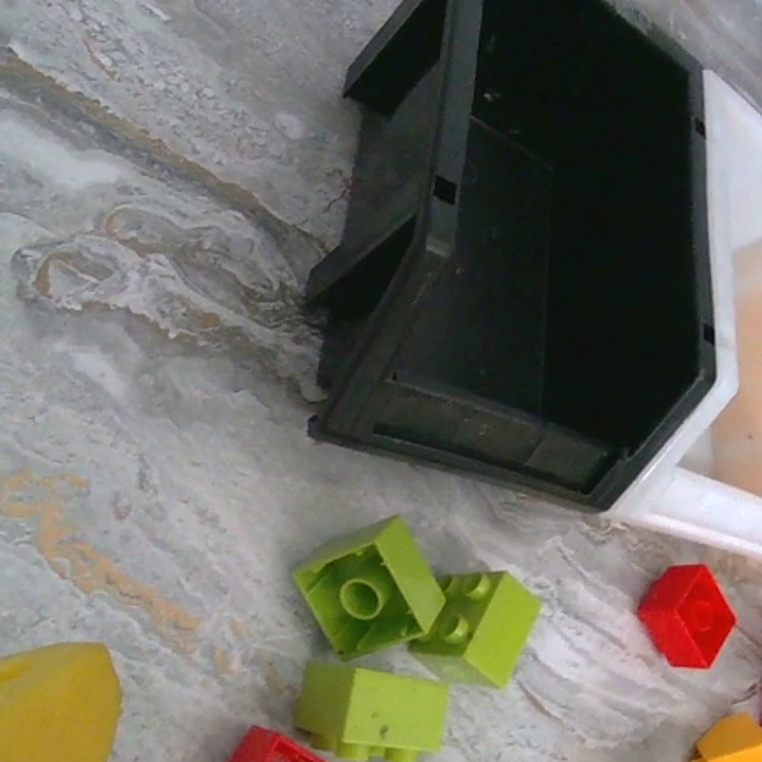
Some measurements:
**Question:** how much further forward from fingertips to the black bin near (565, 229)
(Unit: metres) No need to be exact. Return JSON.
**Answer:** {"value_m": 0.25}

**Question:** Before grasping the black bin near (565, 229), what lateral and vertical alignment move is needed? (Unit: metres) No need to be exact. Return JSON. Count right and up as positive.
**Answer:** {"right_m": 0.05, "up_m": 0.02}

